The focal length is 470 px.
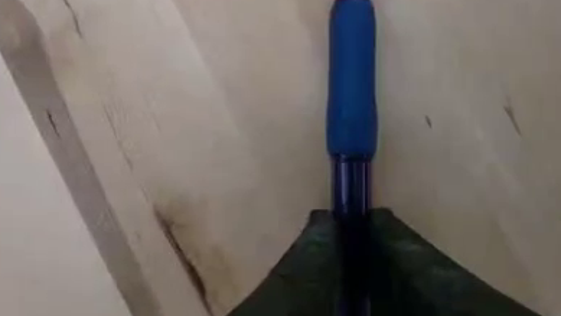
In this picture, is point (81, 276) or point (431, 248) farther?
point (81, 276)

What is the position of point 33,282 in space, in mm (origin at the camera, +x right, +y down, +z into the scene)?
(-59, 30, 115)

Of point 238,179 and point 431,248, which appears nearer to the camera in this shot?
point 431,248

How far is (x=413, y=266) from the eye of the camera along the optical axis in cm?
7.4

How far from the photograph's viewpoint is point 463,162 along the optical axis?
0.106 metres

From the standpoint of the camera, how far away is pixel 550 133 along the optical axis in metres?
0.105

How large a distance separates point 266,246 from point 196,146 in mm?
29

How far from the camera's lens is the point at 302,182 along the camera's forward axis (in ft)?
0.360

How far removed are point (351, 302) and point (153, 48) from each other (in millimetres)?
74

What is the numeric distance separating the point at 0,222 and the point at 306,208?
7.4 centimetres

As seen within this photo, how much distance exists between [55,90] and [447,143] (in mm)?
94

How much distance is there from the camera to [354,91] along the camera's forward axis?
3.90 inches

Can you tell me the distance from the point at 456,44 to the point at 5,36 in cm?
10.9

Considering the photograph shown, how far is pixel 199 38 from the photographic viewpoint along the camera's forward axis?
0.111 metres

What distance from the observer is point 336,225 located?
0.309 feet

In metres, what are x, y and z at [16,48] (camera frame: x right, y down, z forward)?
(-0.064, -0.027, 0.115)

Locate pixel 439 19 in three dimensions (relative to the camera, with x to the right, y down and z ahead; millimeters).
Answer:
(37, -33, 107)

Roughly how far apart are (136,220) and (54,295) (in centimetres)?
2.7

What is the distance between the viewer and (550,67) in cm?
10.5

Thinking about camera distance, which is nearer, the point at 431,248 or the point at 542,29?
the point at 431,248

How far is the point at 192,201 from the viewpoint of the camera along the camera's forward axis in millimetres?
112
